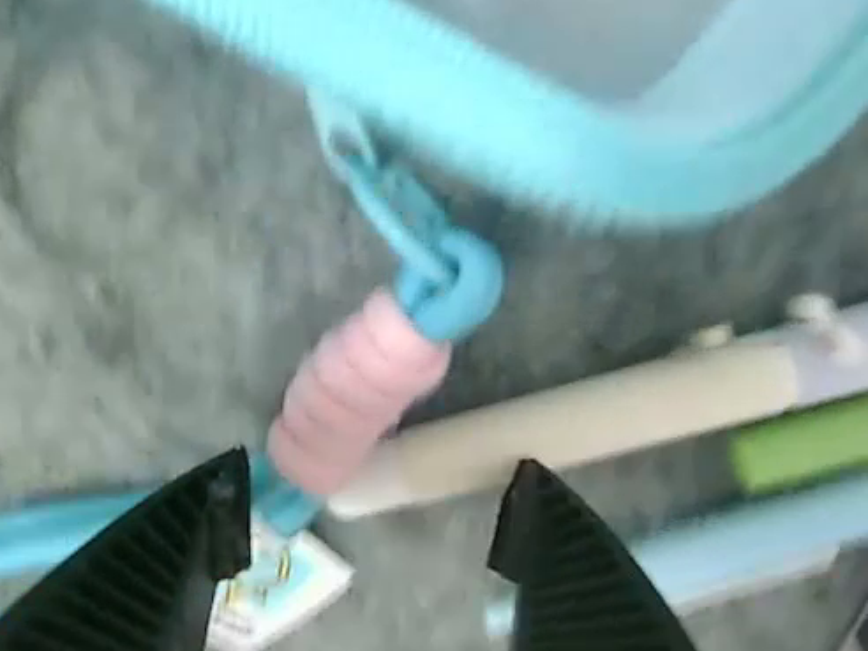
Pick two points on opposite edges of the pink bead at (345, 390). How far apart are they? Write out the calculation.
True span ≈ 1.6 cm
Endpoints: (309, 358), (387, 429)
Apparent span = √((387 - 309)² + (429 - 358)²) = 105 px
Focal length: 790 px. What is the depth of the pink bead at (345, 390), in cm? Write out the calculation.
Distance from the camera = focal length × true span / apparent span = 790 × 1.6 / 105 = 12.0 cm
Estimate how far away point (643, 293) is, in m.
0.12
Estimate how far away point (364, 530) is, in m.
0.14
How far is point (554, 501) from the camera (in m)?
0.11
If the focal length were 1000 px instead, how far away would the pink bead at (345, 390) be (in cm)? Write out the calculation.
Distance from the camera = focal length × true span / apparent span = 1000 × 1.6 / 105 = 15.2 cm
